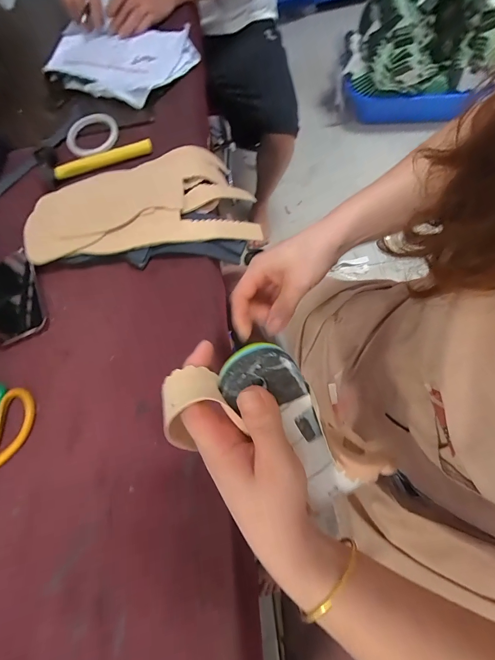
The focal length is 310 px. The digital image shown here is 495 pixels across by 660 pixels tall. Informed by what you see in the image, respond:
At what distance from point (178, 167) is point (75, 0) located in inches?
24.05

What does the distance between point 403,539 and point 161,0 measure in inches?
41.45

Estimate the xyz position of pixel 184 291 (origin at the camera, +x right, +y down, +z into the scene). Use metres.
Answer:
(-0.089, -0.054, 0.442)

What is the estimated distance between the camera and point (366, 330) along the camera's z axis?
17.55 inches

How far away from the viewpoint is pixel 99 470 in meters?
0.36

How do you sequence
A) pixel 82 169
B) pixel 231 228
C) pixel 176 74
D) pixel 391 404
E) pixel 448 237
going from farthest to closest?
1. pixel 176 74
2. pixel 82 169
3. pixel 231 228
4. pixel 391 404
5. pixel 448 237

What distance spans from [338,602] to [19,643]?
34.4cm

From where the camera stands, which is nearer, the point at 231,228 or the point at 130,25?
the point at 231,228

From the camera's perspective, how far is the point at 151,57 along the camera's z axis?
644 millimetres

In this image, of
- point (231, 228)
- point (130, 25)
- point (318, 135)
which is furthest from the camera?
point (318, 135)

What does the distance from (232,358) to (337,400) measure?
1.050 feet

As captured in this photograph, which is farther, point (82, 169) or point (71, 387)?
point (82, 169)

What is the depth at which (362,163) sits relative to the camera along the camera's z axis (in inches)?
55.41

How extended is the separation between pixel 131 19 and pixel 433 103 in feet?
4.00

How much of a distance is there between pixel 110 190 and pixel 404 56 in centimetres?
131.3

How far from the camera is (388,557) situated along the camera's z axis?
14.34 inches

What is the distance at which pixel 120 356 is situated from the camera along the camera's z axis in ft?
1.37

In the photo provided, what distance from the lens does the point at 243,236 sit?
0.48m

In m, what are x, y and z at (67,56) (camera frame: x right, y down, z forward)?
(-0.369, -0.560, 0.644)

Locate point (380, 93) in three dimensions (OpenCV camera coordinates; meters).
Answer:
(0.535, -0.954, 1.285)

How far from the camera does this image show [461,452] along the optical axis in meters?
0.23

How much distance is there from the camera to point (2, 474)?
362 millimetres

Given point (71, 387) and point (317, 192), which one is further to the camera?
point (317, 192)
